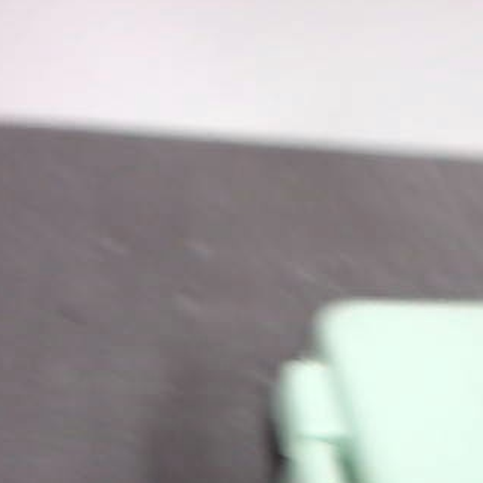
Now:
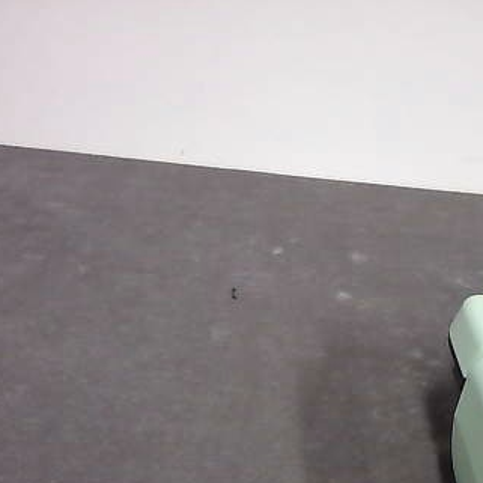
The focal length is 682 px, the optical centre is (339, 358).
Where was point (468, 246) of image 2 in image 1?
[313, 223]
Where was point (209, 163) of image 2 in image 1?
[37, 121]
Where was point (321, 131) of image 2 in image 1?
[158, 87]
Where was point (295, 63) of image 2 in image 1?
[123, 16]
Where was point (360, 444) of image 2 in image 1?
out of view
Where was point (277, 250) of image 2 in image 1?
[117, 245]
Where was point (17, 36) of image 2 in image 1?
out of view
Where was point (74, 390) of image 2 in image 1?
out of view
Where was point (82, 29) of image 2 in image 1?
out of view
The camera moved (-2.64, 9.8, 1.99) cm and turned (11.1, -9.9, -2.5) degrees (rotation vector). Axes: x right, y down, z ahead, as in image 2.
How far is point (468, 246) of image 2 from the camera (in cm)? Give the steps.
Match in image 1: (313, 223)
Lens distortion: small
Corrected for the turn = (313, 223) rotated by (-11.1, 9.9, 2.5) degrees = (434, 358)
Disparity in y = 358 - 246 = 112 px
Pixels from centre = 358 - 358 = 0 px
Depth = (focal length · move down - pixels from centre · move ahead) / disparity = (682 · 9.8 - 0 · 1.99) / 112 = (6683.6 - 0) / 112 = 6683.6 / 112 = 59.7 cm
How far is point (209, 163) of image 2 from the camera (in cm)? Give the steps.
Match in image 1: (37, 121)
Lens distortion: small
Corrected for the turn = (37, 121) rotated by (-11.1, 9.9, 2.5) degrees = (186, 261)
Disparity in y = 261 - 163 = 98 px
Pixels from centre = 261 - 358 = -97 px
Depth = (focal length · move down - pixels from centre · move ahead) / disparity = (682 · 9.8 - (-97) · 1.99) / 98 = (6683.6 - (-193.03)) / 98 = 6876.63 / 98 = 70.2 cm
